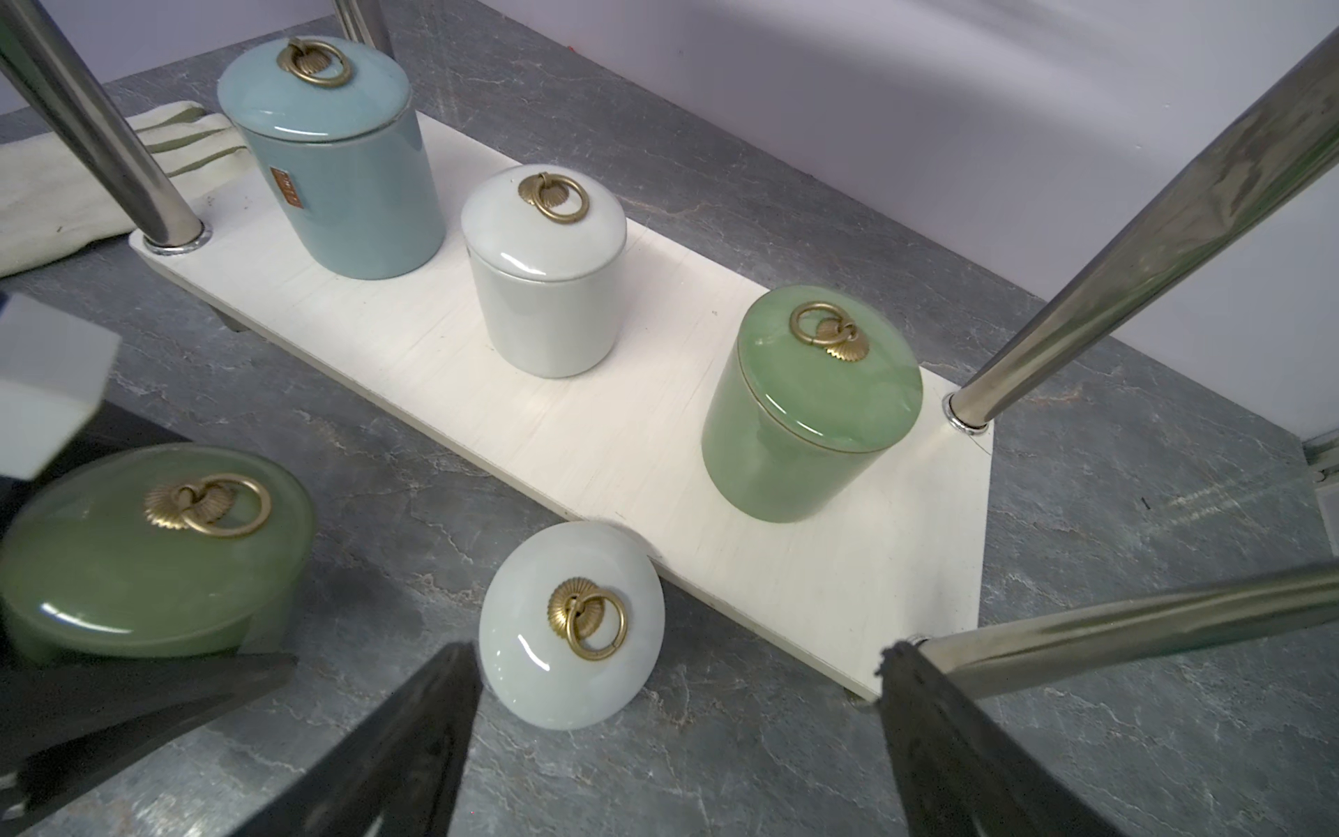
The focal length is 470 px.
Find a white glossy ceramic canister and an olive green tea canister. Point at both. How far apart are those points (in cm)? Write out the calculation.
White glossy ceramic canister: pixel (541, 219), depth ≈ 20.5 cm
Olive green tea canister: pixel (816, 402), depth ≈ 17.9 cm
Gap across the image ≈ 13.5 cm
Depth gap = 20.5 - 17.9 = 2.6 cm
Total distance = sqrt(gap across the image^2 + depth gap^2) = sqrt(13.5^2 + 2.6^2) = 13.7 cm
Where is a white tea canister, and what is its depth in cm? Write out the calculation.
Position in the image: (574, 600)
Edges: (480, 625), (664, 625)
Apparent size = 664 - 480 = 184 px
Actual size ≈ 7.4 cm
Distance = focal length * actual size / apparent size = 470 * 7.4 / 184 = 18.9 cm
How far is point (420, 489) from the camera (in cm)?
28.8
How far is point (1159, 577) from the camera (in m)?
0.35
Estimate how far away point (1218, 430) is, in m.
0.45
